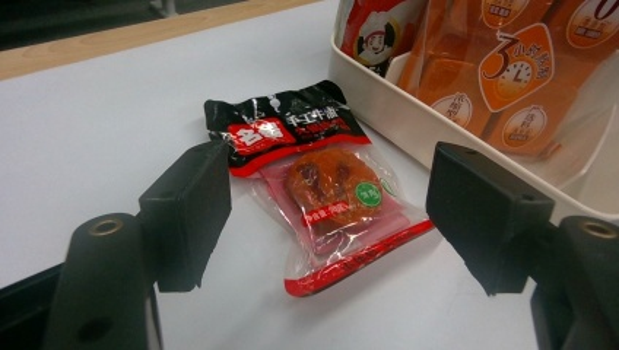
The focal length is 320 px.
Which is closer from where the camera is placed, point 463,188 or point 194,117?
point 463,188

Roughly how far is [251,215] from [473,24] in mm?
184

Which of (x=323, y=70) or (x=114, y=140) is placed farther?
(x=323, y=70)

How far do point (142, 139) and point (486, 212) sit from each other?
0.703 ft

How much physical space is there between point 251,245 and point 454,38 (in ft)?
0.603

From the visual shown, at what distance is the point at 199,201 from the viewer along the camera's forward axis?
0.080 m

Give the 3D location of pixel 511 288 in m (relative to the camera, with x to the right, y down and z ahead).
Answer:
(0.050, 0.028, 0.078)

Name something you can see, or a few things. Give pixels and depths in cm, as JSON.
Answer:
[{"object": "snack packet", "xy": [321, 197], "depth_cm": 18.7}]

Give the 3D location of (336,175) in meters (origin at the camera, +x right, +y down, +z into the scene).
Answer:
(0.017, 0.000, 0.200)

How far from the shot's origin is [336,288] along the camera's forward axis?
175 millimetres

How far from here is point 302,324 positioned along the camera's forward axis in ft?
0.524

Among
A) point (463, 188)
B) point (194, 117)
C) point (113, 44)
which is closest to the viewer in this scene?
point (463, 188)

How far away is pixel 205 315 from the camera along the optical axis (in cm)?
15.4

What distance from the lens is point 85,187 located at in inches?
7.34

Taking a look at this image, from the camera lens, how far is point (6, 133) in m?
0.200

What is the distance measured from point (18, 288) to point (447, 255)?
205 mm

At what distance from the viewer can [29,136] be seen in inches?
7.95

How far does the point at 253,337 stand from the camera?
0.498 feet
